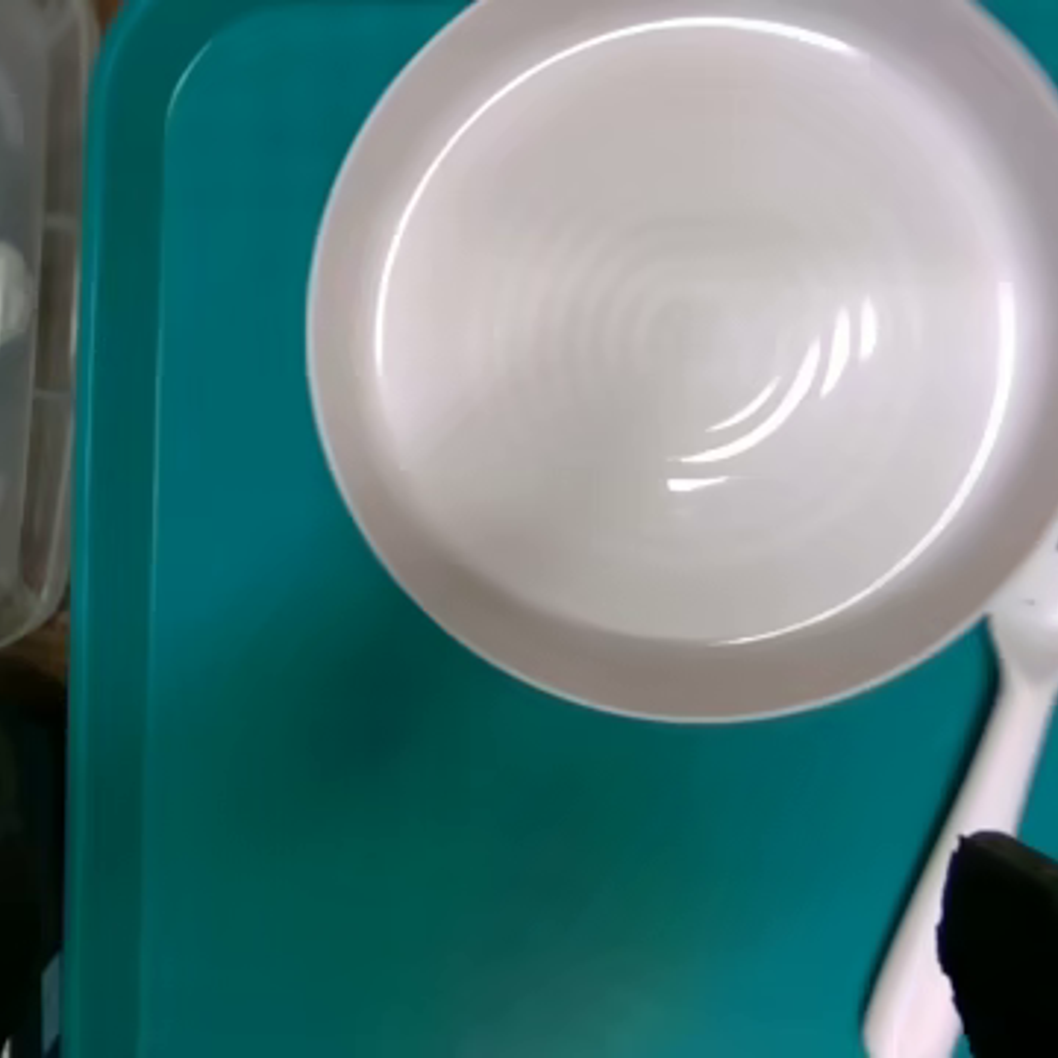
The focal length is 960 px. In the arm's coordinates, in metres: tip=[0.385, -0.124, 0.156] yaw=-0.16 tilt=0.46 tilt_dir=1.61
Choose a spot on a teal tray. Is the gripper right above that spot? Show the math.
Teal tray: pixel (418, 865)
Going straight down, the gripper lands at: (546, 672)
Offset right in the image ≈ -0.035 m
Offset up in the image ≈ -0.055 m
Image right, in the arm's axes = (cos(yaw), sin(yaw)) = (cos(-0.16), sin(-0.16)) = (0.987, -0.159)
Image up, in the arm's axes = (-sin(yaw), cos(yaw)) = (0.159, 0.987)
Move = offset right × image right + offset up × image up = -0.035 × (0.987, -0.159) + (-0.055) × (0.159, 0.987) = (-0.043, -0.049) m
Goal = tip + move = (0.385, -0.124) + (-0.043, -0.049) = (0.342, -0.173) m
Distance to move = √((-0.043)² + (-0.049)²) = 0.065 m
Lined up (within 0.02 m)? 0.065 ≥ 0.02, so no
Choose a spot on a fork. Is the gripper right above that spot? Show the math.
Fork: pixel (1044, 612)
Going straight down, the gripper lands at: (546, 672)
Offset right in the image ≈ 0.119 m
Offset up in the image ≈ 0.016 m
Image right, in the arm's axes = (cos(yaw), sin(yaw)) = (cos(-0.16), sin(-0.16)) = (0.987, -0.159)
Image up, in the arm's axes = (-sin(yaw), cos(yaw)) = (0.159, 0.987)
Move = offset right × image right + offset up × image up = 0.119 × (0.987, -0.159) + 0.016 × (0.159, 0.987) = (0.120, -0.003) m
Goal = tip + move = (0.385, -0.124) + (0.120, -0.003) = (0.505, -0.127) m
Distance to move = √(0.120² + (-0.003)²) = 0.120 m
Lined up (within 0.02 m)? 0.120 ≥ 0.02, so no
